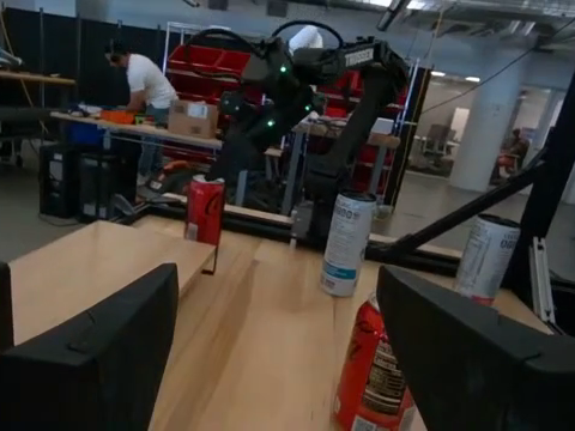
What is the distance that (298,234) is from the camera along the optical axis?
0.78 m

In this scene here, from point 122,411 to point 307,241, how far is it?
2.348ft

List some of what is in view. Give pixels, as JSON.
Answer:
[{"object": "person", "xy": [146, 97]}]

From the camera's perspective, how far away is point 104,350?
56 millimetres

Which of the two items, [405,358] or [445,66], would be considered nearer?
[405,358]

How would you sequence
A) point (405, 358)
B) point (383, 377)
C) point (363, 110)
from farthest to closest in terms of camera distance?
point (363, 110), point (383, 377), point (405, 358)

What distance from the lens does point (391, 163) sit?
380.2 centimetres

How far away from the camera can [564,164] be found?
691 millimetres

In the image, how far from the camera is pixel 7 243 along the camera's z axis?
7.927 ft

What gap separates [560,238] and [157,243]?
5.14 meters

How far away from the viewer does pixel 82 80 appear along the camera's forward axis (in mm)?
3904

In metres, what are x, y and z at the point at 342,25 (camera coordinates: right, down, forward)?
(0.630, -2.236, 4.643)

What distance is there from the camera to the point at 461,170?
15.442 feet

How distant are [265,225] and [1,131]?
12.543 feet

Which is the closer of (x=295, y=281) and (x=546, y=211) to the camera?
(x=295, y=281)

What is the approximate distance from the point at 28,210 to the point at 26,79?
4.179 ft

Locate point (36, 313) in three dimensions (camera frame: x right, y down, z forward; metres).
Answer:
(-0.233, 0.091, 0.338)

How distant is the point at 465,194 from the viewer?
462.9cm
